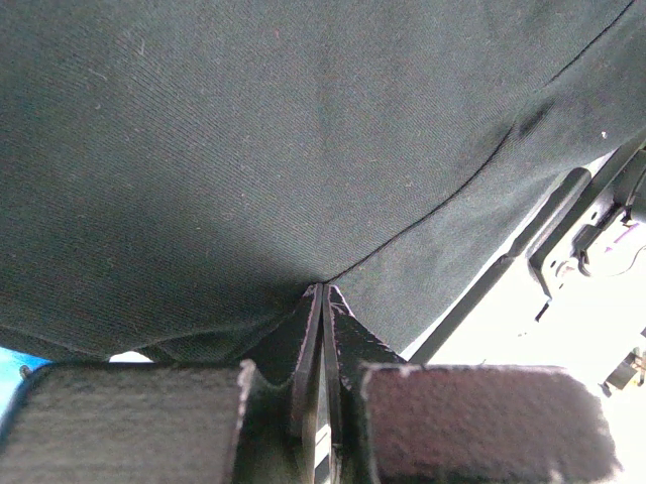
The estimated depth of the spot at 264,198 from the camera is 11.8 centimeters.
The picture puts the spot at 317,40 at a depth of 10.7 centimeters.
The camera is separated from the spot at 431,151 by 14.8 centimeters.
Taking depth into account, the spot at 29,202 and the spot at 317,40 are 8.0 centimeters apart.
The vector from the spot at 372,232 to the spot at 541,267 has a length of 16.1 centimeters.
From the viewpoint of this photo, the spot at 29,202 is 9.0 centimeters away.
